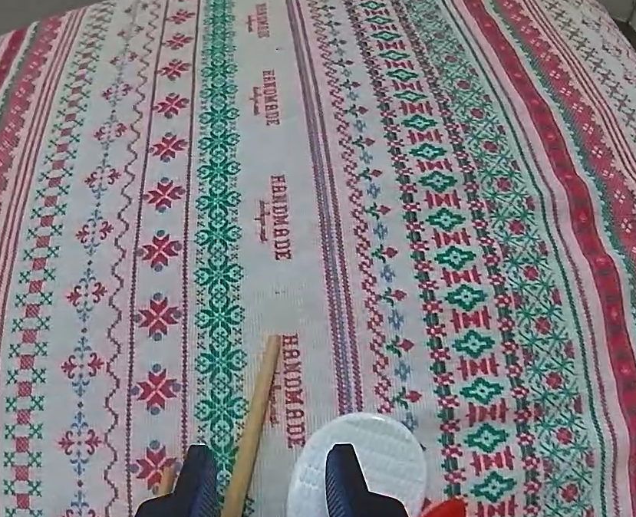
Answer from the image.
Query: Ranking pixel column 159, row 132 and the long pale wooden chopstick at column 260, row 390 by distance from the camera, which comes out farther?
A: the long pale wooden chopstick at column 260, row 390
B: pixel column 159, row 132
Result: B
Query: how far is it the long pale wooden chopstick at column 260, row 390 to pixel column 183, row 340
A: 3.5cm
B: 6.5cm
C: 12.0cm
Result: A
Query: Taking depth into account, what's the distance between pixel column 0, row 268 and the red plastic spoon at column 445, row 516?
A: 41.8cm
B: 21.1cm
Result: B
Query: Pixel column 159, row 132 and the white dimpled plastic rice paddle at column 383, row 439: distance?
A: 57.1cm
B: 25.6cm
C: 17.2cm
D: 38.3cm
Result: C
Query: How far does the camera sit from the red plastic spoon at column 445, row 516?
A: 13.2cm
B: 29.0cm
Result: A
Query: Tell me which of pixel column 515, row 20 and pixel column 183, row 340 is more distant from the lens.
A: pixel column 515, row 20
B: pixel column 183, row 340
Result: A
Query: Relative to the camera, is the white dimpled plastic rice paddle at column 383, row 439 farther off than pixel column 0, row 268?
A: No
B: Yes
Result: A
